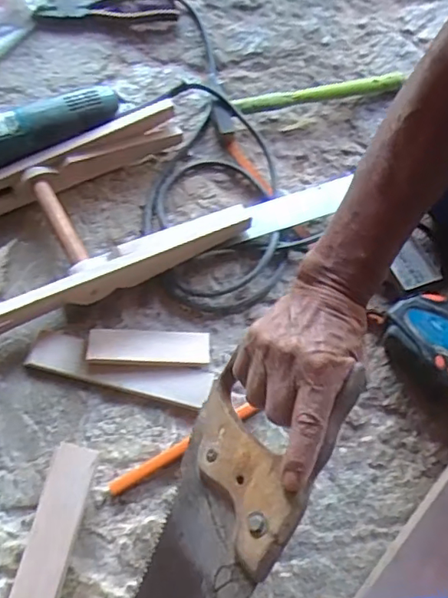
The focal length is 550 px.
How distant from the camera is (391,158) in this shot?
417 millimetres

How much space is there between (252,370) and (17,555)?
0.255 metres

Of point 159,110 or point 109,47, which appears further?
point 109,47

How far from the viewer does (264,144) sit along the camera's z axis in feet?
2.189

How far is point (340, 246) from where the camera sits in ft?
1.431

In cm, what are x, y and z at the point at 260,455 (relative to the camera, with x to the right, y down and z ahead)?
(2.7, 11.8, 41.1)

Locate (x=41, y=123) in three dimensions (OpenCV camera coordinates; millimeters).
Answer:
(-195, -187, 581)

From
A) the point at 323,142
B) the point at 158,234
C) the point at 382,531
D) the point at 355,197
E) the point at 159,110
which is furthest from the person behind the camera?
the point at 323,142

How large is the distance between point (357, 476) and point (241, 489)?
142 mm

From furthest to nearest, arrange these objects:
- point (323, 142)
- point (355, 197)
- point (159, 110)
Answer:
point (323, 142) → point (159, 110) → point (355, 197)

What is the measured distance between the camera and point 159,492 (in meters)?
0.479

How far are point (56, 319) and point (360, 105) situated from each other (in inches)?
17.81

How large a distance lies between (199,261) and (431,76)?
0.898 feet

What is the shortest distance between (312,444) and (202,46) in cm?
57.8

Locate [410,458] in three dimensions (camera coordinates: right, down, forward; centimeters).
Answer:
(16.9, 14.6, 50.9)

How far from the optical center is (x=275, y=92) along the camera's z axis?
27.94 inches

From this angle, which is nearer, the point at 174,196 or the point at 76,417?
the point at 76,417

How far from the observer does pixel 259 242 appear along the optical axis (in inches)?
22.94

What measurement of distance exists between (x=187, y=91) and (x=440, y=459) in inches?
19.36

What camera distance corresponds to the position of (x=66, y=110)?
59.4 centimetres

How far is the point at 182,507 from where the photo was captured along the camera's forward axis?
433mm

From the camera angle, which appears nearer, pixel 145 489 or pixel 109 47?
pixel 145 489

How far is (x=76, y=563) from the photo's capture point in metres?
0.445
